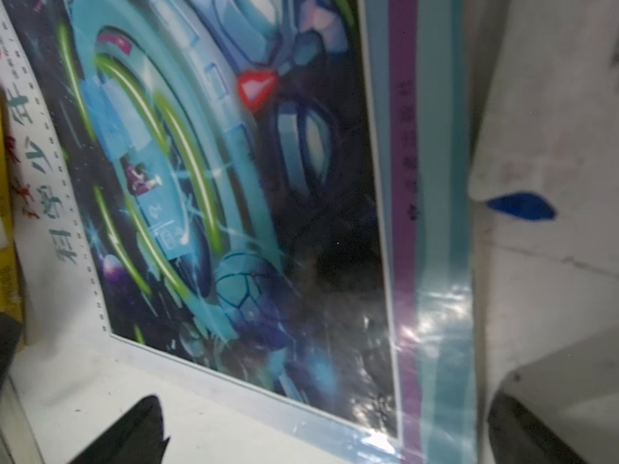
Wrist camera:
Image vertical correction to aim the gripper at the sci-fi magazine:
Up
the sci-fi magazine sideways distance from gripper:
2.8 cm to the left
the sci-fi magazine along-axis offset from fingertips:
4.7 cm
